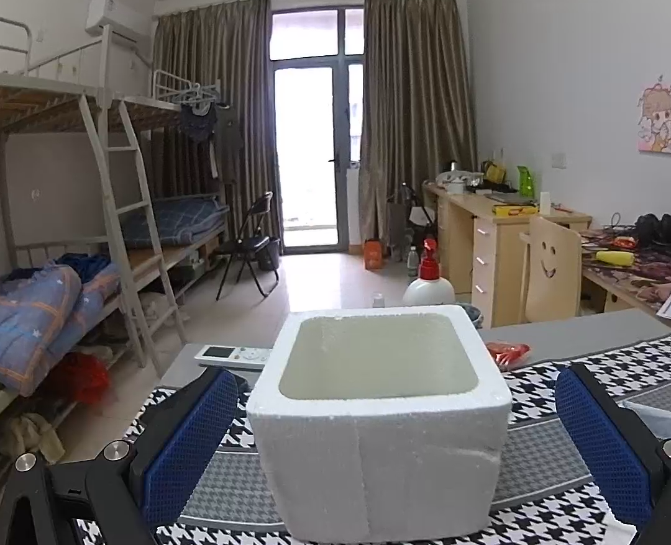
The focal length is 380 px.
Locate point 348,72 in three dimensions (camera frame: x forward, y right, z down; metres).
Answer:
(3.527, 0.072, -2.031)

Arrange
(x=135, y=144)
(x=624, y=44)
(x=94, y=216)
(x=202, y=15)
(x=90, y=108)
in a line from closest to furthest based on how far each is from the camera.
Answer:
(x=624, y=44), (x=90, y=108), (x=135, y=144), (x=94, y=216), (x=202, y=15)

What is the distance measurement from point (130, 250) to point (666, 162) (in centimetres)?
334.2

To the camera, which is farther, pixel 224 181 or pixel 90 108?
pixel 224 181

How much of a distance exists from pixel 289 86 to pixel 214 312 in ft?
7.895

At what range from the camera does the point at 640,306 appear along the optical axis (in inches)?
26.30

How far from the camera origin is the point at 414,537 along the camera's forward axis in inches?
10.66

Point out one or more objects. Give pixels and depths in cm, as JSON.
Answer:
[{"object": "houndstooth cloth", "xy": [548, 539], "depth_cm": 24.1}, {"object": "white foam box", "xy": [381, 452], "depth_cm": 23.5}, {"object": "remote control", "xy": [232, 355], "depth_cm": 59.7}]

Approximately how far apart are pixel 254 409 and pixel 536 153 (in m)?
2.574

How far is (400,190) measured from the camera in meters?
3.488

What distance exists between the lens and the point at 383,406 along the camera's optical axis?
234 millimetres

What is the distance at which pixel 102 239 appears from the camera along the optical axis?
1.736 meters

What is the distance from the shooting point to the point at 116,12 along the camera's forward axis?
240.8cm

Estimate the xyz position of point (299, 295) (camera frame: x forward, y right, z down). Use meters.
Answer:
(2.910, -0.273, 0.177)

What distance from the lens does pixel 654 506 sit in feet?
0.150

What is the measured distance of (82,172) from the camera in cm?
261.0

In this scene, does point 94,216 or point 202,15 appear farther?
point 202,15

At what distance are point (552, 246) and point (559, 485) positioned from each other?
936mm
